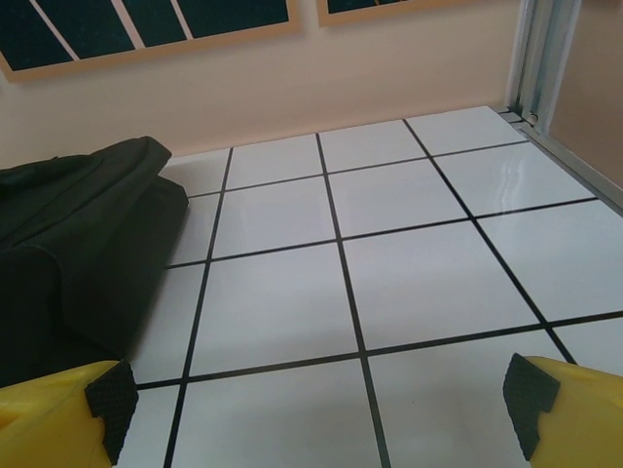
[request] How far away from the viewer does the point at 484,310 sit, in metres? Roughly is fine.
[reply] Looks like 0.22 m.
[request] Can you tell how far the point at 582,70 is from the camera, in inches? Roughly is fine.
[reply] Looks like 15 in.
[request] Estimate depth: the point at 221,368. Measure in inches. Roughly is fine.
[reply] Maybe 8 in.
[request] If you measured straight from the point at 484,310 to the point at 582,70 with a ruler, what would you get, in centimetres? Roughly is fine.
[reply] Around 32 cm.
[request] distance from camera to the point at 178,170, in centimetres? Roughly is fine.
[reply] 42 cm.
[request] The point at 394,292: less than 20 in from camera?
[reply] yes
